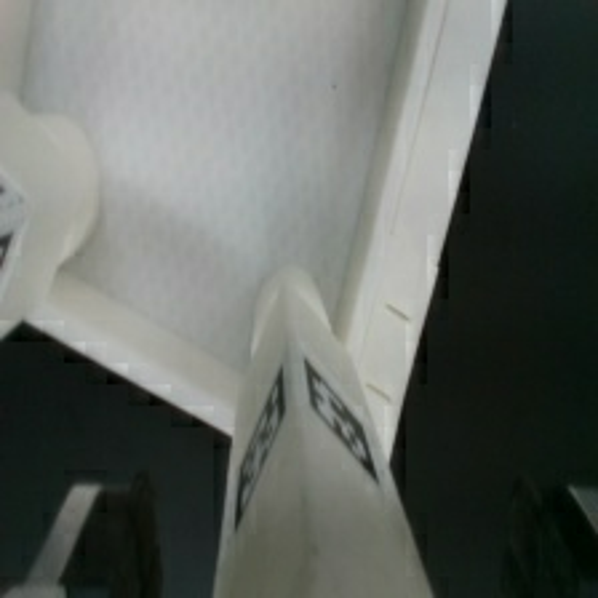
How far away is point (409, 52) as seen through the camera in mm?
160

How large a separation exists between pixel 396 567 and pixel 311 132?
12.4cm

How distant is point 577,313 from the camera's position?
0.667ft

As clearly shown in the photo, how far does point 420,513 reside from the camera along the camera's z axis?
0.21m

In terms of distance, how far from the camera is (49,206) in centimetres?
12.9

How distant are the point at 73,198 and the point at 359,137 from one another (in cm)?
11.1

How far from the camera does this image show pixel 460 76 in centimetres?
15.6

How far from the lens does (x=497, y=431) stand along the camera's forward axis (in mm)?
208

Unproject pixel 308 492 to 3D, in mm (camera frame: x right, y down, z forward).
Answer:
(1, 18, 67)

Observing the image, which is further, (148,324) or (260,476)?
(148,324)

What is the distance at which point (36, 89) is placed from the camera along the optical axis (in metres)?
0.17

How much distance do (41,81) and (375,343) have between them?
0.14 metres

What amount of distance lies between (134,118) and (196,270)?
42 mm

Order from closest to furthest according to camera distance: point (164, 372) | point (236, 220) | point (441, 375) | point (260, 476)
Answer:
point (260, 476) < point (164, 372) < point (236, 220) < point (441, 375)

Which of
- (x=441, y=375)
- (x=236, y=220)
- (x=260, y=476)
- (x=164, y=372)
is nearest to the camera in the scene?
(x=260, y=476)

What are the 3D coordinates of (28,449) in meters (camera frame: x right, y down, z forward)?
(-0.123, 0.039, 0.189)

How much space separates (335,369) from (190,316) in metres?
0.08

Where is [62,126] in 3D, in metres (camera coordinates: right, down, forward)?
(-0.091, -0.036, 0.160)

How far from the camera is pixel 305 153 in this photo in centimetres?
18.0

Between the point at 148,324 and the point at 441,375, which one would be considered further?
the point at 441,375

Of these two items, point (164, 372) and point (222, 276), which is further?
point (222, 276)

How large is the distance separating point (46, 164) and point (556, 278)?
21.2 cm

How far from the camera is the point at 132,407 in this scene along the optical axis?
0.625ft
